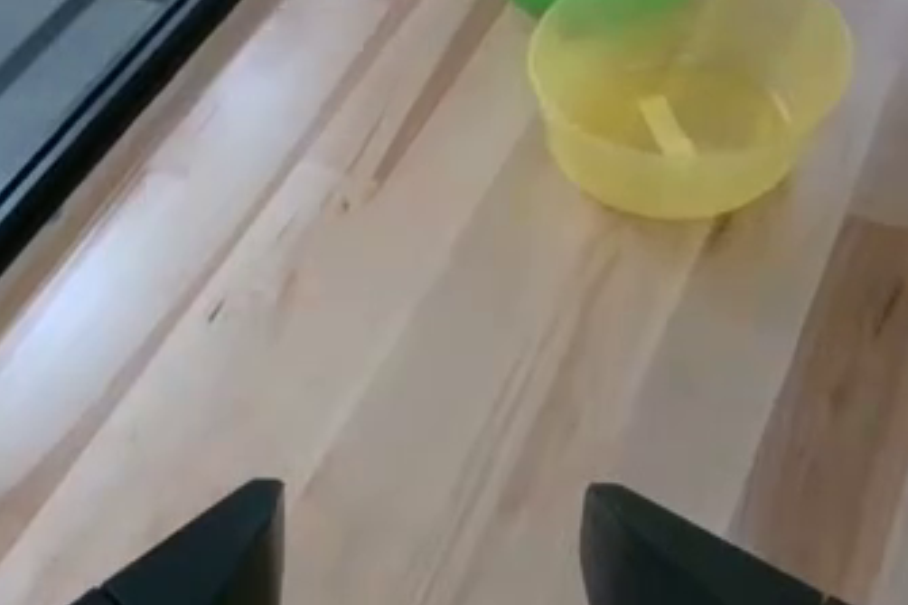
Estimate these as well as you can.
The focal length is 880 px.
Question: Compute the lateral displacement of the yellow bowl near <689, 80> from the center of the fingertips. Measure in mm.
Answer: right 128

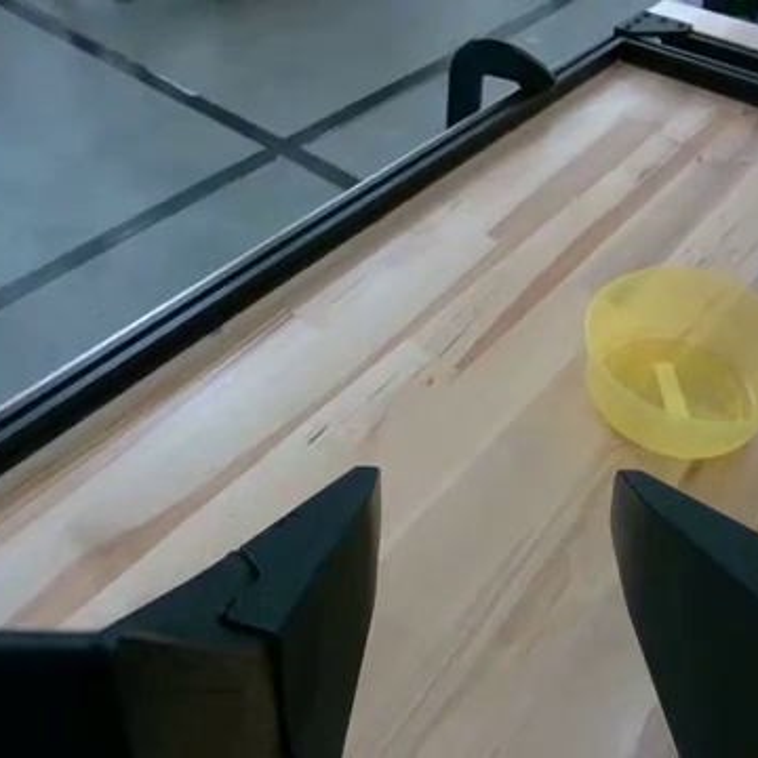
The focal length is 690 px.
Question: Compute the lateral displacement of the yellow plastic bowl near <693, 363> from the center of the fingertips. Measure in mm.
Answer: right 138

